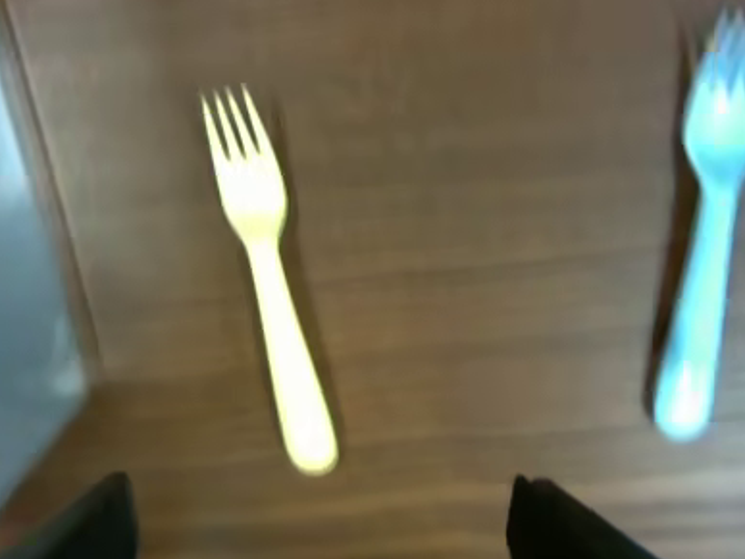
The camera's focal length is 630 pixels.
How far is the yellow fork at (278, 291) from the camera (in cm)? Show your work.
True span ≈ 16.7 cm
Opposite edges: (227, 86), (324, 474)
Span in pixels = √((324 − 227)² + (474 − 86)²) = 400 px
Depth = focal length × true span ÷ span in pixels = 630 × 16.7 ÷ 400 = 26.3 cm
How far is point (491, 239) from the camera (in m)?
0.248
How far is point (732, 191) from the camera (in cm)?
23.0
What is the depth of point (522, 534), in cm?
9.1
